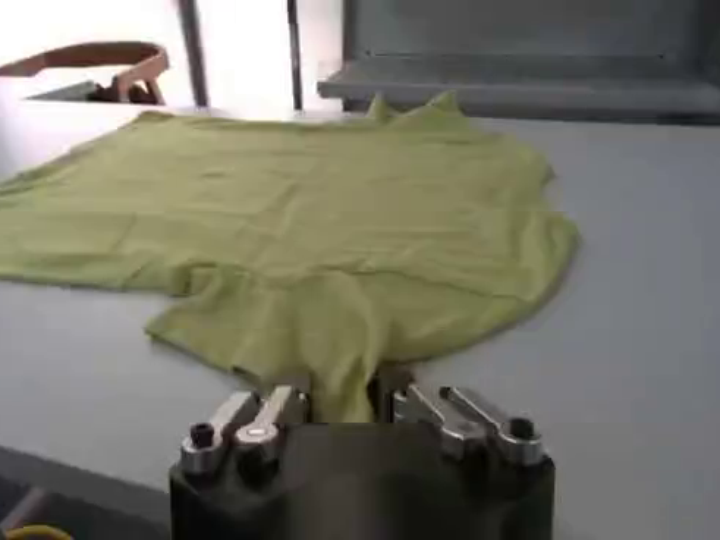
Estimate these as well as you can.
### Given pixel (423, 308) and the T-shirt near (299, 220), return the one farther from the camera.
T-shirt near (299, 220)

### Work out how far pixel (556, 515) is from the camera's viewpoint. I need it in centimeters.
17.7

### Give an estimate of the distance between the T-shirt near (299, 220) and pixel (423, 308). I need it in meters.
0.147

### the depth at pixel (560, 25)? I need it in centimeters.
135.1

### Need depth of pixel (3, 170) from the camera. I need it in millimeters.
507

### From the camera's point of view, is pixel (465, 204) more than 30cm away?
Yep

